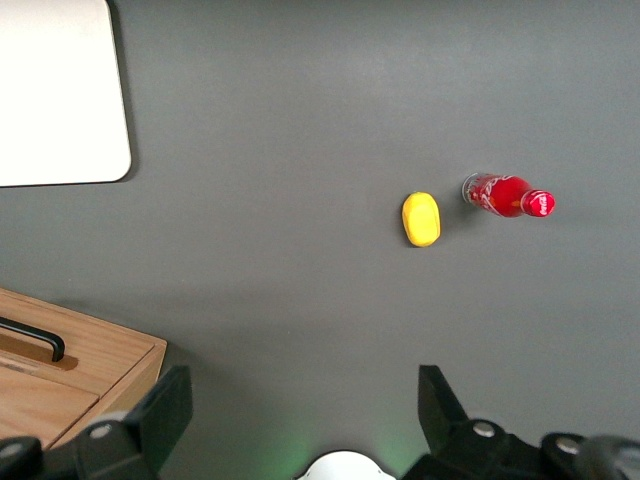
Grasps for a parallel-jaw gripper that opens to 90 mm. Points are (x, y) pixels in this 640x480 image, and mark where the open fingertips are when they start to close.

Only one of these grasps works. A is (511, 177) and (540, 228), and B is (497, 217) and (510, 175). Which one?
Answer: A

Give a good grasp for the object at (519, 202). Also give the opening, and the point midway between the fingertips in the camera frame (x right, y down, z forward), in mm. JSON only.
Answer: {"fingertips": [[517, 221], [529, 179]], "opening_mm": 49, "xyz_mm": [223, -45, 430]}

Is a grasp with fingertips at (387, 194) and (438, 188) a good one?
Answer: No

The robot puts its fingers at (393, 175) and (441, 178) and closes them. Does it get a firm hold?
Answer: No

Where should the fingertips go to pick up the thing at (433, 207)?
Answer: [[395, 222], [441, 213]]

